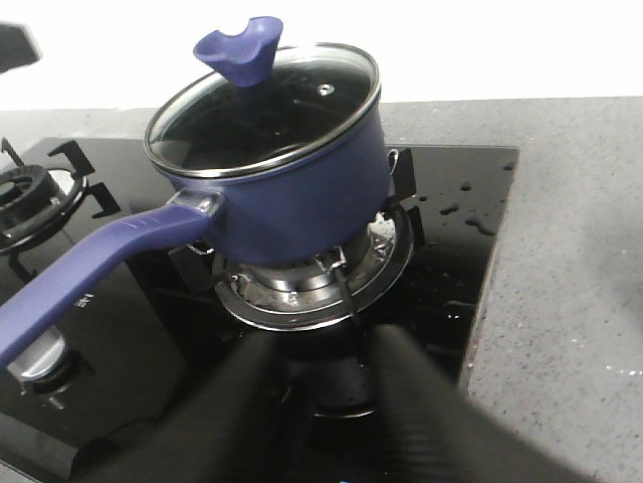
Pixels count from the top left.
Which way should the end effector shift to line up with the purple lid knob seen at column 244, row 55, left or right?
left
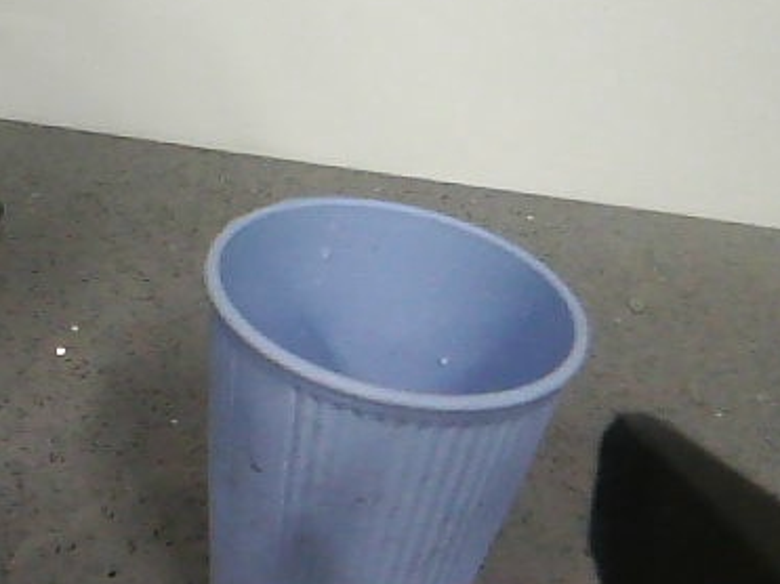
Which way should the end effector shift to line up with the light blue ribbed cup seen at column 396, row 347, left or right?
right
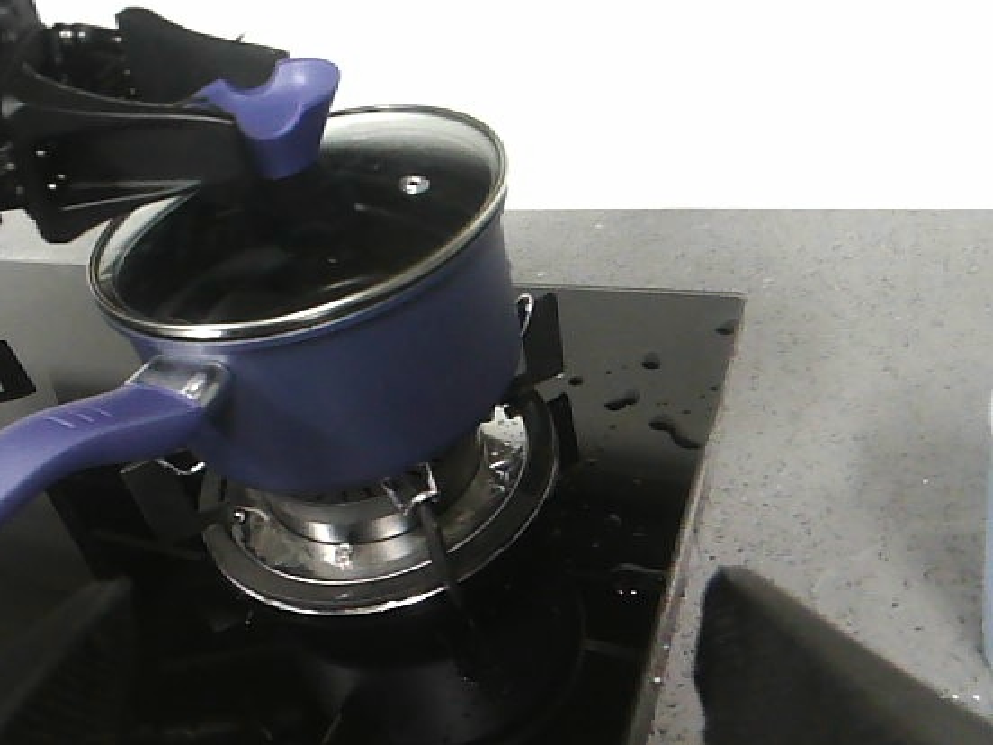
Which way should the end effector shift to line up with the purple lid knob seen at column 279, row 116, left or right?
left
